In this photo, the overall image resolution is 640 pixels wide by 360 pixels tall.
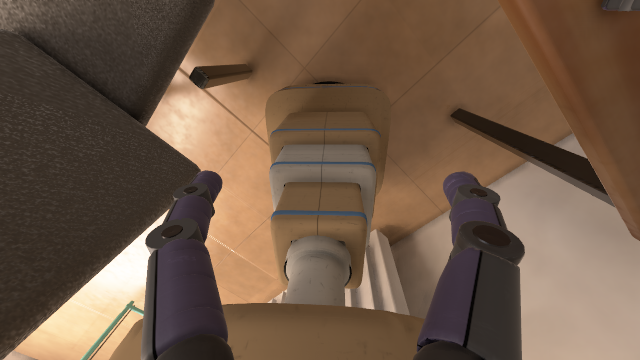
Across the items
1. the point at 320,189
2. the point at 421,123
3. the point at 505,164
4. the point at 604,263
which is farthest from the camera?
the point at 505,164

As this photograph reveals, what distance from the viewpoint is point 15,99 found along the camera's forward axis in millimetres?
448

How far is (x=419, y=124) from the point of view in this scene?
1.083 metres

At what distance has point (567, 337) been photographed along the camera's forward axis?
67.4 cm

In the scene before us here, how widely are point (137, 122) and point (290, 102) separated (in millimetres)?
488

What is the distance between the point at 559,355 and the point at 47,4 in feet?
5.366

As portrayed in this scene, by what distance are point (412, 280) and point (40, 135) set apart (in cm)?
141.3

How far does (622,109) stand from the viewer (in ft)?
0.967

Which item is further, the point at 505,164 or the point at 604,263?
the point at 505,164

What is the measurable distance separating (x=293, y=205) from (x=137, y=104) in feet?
1.820

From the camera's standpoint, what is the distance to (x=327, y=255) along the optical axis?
1.290 feet

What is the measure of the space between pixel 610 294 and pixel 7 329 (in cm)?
132.0

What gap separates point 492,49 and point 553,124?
1.592 feet

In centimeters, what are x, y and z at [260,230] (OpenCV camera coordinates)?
(-38.7, 32.8, 146.3)

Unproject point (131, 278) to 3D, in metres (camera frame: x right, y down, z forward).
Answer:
(-1.493, 0.780, 1.782)

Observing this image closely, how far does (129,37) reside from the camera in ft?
1.793

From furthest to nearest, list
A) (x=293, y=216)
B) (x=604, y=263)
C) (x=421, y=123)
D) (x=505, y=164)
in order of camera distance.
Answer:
(x=505, y=164)
(x=421, y=123)
(x=604, y=263)
(x=293, y=216)

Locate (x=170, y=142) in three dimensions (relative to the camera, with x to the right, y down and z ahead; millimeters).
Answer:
(-801, -201, 1206)

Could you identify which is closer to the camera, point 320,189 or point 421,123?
point 320,189

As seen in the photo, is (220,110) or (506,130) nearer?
(506,130)

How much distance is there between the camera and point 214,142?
1.190m

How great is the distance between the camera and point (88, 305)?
2002 mm

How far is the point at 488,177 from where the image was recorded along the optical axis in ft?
3.909
